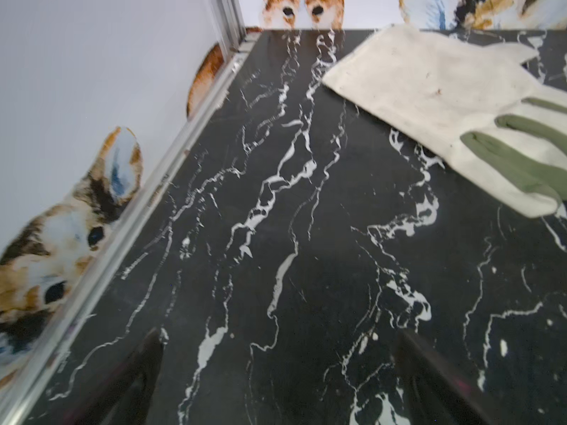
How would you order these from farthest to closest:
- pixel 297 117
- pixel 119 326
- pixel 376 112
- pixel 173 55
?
pixel 173 55, pixel 297 117, pixel 376 112, pixel 119 326

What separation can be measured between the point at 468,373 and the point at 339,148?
186mm

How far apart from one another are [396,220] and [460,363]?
95 millimetres

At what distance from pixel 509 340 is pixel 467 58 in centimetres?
25.1

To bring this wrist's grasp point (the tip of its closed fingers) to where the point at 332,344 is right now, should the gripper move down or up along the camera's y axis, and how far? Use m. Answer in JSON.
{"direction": "down", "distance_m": 0.034}

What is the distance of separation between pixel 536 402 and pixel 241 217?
21.8cm

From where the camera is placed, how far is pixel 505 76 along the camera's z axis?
0.755 feet

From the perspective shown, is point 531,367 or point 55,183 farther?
point 55,183

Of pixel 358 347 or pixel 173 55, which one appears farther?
pixel 173 55

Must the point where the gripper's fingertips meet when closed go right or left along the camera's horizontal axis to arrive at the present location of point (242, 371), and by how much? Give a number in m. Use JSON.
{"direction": "left", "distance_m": 0.027}

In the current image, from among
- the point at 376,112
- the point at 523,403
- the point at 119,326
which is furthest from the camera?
the point at 376,112

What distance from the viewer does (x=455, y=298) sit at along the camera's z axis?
162 millimetres

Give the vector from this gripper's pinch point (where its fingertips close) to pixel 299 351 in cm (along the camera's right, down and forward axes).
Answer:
(1.1, 3.9, 6.6)

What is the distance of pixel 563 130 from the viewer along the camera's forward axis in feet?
0.634

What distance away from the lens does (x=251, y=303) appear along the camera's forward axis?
0.596 feet

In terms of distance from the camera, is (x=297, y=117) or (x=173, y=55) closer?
(x=297, y=117)

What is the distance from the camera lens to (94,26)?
0.758 feet

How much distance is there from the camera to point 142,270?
8.26 inches

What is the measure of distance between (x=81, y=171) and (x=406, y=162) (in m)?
0.324

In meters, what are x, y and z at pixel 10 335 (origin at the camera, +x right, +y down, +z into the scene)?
(-0.241, 0.102, 0.210)

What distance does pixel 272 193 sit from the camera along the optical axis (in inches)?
8.90

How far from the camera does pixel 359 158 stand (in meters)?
0.230

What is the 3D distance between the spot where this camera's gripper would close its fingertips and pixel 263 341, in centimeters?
8.2

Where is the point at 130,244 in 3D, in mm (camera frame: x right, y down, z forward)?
(-144, 28, 224)

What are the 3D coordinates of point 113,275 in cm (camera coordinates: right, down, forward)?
(-15.1, 5.2, 21.1)

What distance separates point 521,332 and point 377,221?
104 millimetres

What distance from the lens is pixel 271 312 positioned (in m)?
0.176
